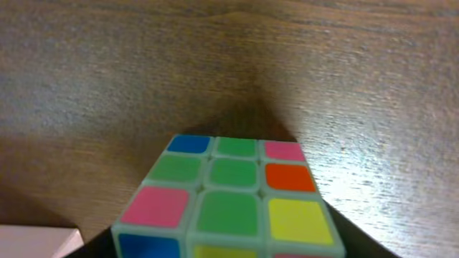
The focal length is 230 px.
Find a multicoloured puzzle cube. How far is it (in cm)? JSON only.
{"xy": [226, 203], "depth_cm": 6.7}
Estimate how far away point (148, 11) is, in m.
0.088
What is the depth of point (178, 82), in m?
0.098
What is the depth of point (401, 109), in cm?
9.4
